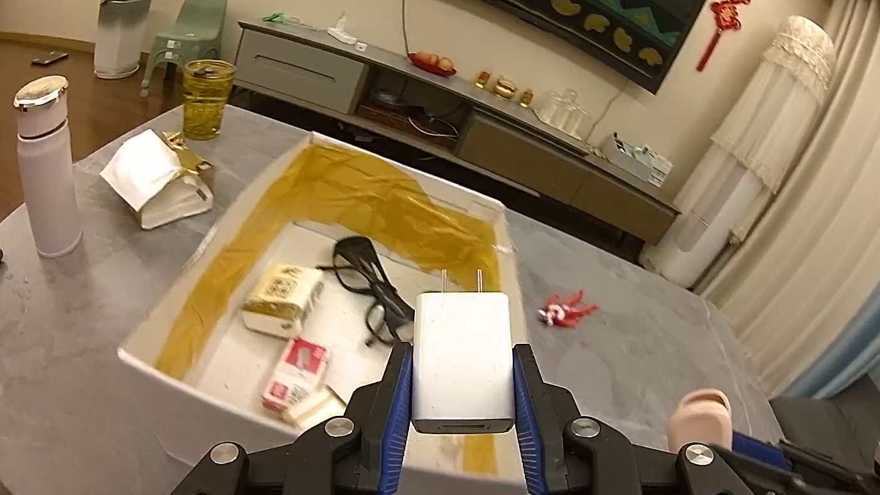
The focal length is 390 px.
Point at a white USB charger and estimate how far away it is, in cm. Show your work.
Pixel: (463, 362)
Opposite edges: (412, 362), (512, 362)
Size in pixels = 512 − 412 = 100 px
Physical size ≈ 2.9 cm
Distance = focal length × physical size / size in pixels = 390 × 2.9 / 100 = 11.3 cm
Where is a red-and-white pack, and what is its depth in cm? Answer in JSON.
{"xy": [295, 375], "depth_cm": 27.1}
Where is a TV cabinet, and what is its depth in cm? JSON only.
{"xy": [462, 124], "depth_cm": 165.5}
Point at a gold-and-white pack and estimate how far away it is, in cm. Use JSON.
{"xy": [283, 300], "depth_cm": 30.1}
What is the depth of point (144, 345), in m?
0.145
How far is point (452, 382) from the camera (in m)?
0.106
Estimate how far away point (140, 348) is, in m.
0.141
